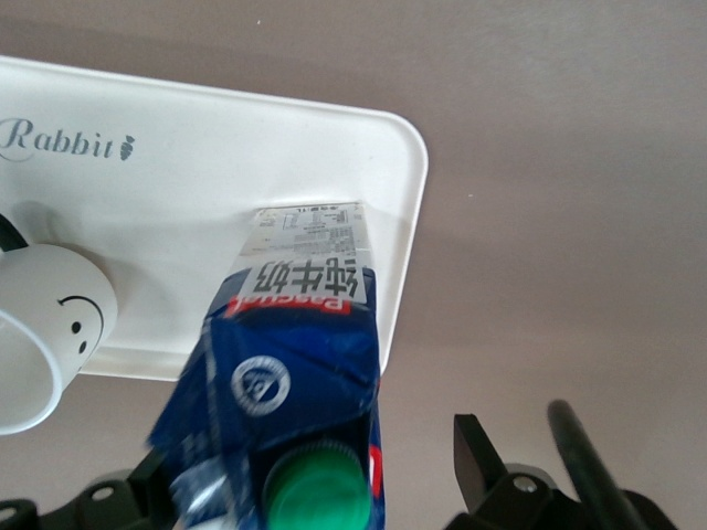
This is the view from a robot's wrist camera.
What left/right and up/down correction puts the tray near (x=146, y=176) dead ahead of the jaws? 4.9 inches to the left, 4.1 inches up
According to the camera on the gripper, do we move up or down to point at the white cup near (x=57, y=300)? Up
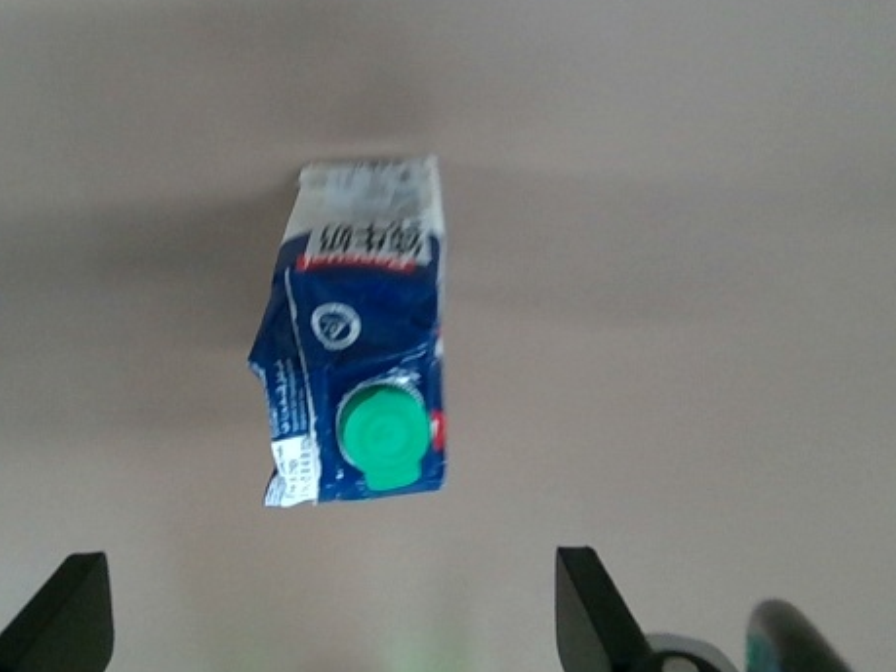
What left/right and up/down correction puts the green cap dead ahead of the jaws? 0.5 inches to the right, 0.0 inches up
